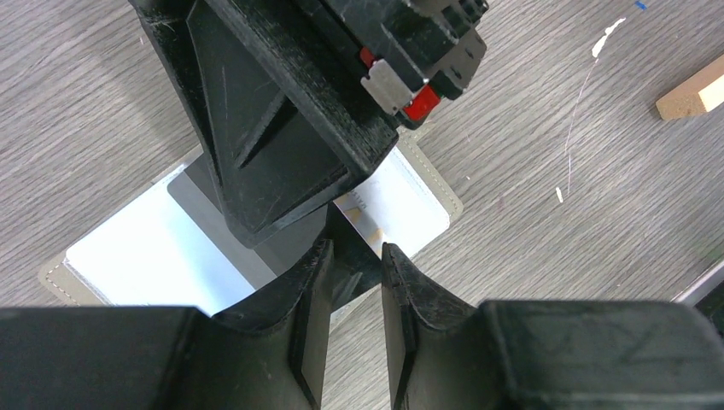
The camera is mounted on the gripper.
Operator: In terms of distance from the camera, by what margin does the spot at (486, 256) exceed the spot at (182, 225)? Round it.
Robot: 4 centimetres
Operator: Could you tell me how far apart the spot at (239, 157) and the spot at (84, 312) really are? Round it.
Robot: 8 centimetres
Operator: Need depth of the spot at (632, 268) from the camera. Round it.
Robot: 21 centimetres
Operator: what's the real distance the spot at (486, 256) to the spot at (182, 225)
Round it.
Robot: 15 centimetres
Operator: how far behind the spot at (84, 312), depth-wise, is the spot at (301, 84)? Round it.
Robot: 4 centimetres
